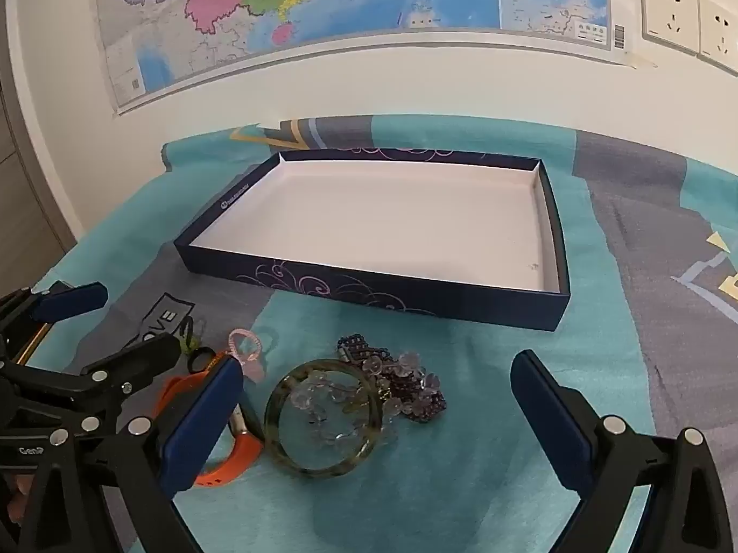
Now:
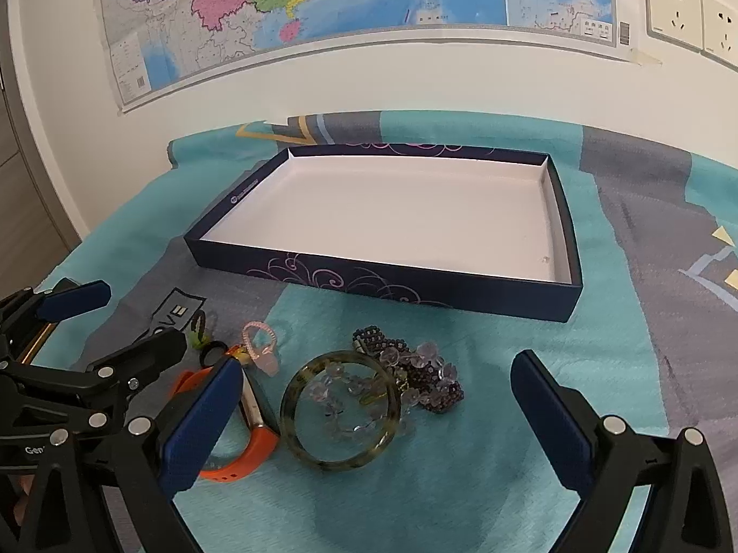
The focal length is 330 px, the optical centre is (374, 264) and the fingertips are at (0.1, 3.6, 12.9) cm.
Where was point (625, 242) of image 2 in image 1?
[616, 248]
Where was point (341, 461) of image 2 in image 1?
[323, 469]
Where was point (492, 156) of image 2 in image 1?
[483, 161]
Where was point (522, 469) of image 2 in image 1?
[505, 480]
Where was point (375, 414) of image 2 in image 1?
[358, 422]
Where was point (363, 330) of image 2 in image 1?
[347, 338]
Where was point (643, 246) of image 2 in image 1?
[635, 252]
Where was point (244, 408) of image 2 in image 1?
[229, 414]
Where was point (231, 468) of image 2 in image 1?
[216, 474]
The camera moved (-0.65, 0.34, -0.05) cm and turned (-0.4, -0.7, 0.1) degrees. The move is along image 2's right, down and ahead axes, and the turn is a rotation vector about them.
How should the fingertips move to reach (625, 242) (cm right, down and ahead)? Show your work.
In image 1: (616, 248)
Lens distortion: too large to triangulate
Depth by eye ≈ 21.7 cm
Right of the camera ≈ 20.9 cm
Down from the camera ≈ -1.9 cm
Offset = (right, down, depth) − fingertips = (20.9, -1.9, 21.7) − (0.1, 3.6, 12.9) = (20.8, -5.5, 8.8) cm
Between the fingers? no
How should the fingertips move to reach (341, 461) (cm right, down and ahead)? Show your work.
In image 1: (323, 469)
Lens distortion: too large to triangulate
Depth by eye ≈ 12.7 cm
Right of the camera ≈ -1.5 cm
Down from the camera ≈ 8.7 cm
Offset = (right, down, depth) − fingertips = (-1.5, 8.7, 12.7) − (0.1, 3.6, 12.9) = (-1.6, 5.1, -0.2) cm
Between the fingers? no
